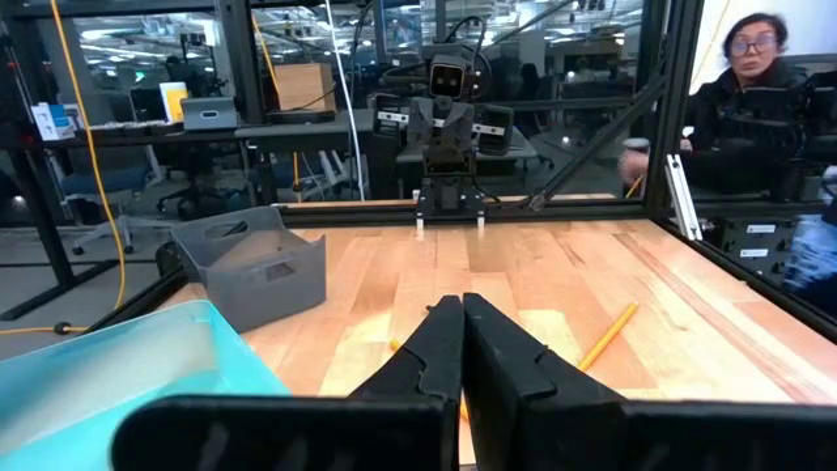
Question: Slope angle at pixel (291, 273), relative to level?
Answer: 88 degrees

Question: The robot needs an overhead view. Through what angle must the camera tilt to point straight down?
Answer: 69 degrees

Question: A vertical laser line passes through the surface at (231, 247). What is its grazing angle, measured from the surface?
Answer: 8 degrees

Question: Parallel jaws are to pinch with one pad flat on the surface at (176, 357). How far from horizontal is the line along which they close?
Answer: 7 degrees

